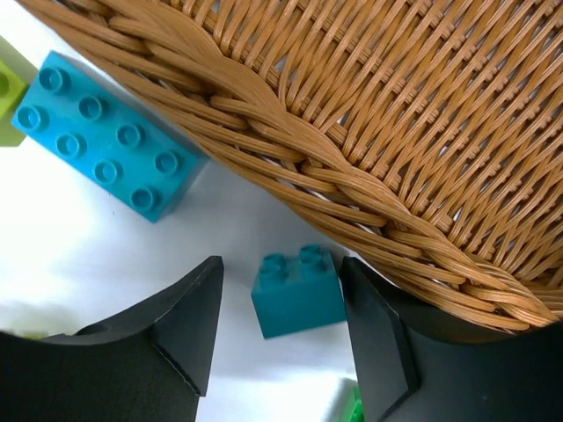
Is pixel column 103, row 287 located more distant from the camera compared to pixel column 405, row 120?
yes
In terms of depth, which comes first from the camera: pixel column 390, row 117 or pixel column 290, row 343? Reply in plain English.
Looking at pixel column 390, row 117 and pixel column 290, row 343, what sits nearer the lens is pixel column 390, row 117.
Less than 10 inches between the lens and pixel column 211, row 333?
yes
